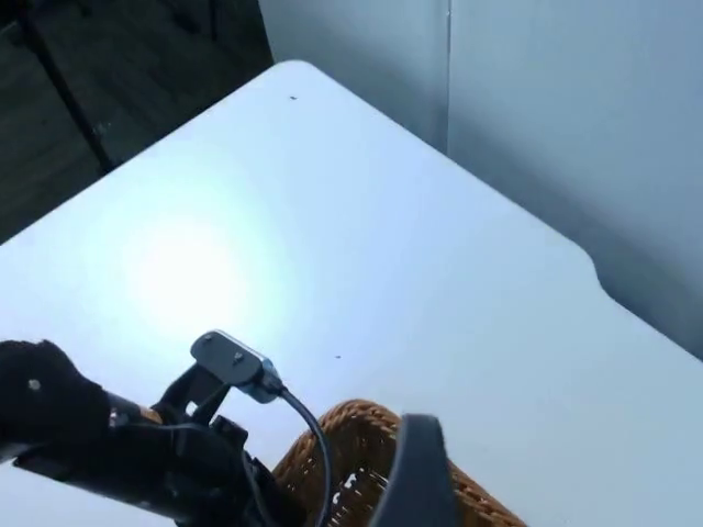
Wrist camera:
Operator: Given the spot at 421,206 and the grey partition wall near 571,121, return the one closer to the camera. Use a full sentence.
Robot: Between the grey partition wall near 571,121 and the spot at 421,206, the nearer to the camera turns out to be the grey partition wall near 571,121.
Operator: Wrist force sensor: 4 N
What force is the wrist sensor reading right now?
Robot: 4 N
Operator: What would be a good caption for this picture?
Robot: A black robotic device with a cable reaches over a white surface lit by a bright glare.
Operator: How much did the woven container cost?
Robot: I can't tell its price from a photo.
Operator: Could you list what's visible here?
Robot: White table, wicker basket, black robot arm with a cable, pale wall panels, dark floor
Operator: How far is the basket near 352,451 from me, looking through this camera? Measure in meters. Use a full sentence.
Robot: The distance from the camera to the basket near 352,451 is 0.537 m.
